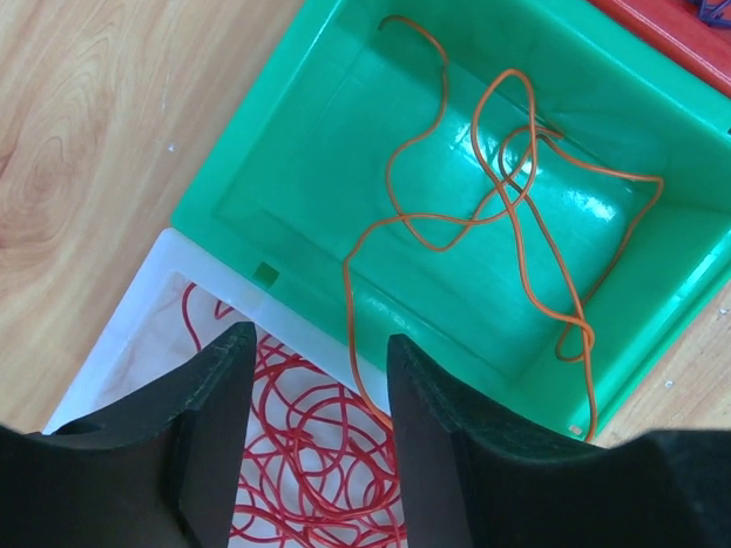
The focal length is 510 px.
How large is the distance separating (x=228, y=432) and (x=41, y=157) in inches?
7.46

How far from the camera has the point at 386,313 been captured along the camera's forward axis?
0.749 ft

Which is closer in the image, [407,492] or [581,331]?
[407,492]

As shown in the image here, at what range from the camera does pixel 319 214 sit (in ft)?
0.75

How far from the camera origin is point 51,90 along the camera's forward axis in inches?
8.72

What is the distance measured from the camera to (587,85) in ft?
0.54

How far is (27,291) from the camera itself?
0.24m

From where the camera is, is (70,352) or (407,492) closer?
(407,492)

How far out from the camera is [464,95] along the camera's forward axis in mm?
220

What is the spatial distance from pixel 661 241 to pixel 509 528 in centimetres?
18.8

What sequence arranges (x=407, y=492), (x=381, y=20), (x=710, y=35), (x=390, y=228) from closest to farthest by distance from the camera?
(x=407, y=492) < (x=710, y=35) < (x=381, y=20) < (x=390, y=228)

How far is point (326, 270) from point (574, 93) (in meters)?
0.11

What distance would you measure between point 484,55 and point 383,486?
0.19 meters

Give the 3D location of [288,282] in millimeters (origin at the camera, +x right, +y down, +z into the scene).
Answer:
(-24, 3, 156)

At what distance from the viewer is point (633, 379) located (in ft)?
0.66

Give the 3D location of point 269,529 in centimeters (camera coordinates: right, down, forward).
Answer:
(-4.4, 11.6, 22.5)

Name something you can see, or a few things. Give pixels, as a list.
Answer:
- orange cable (508, 142)
- green bin (286, 142)

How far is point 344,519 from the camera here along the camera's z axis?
0.23 metres
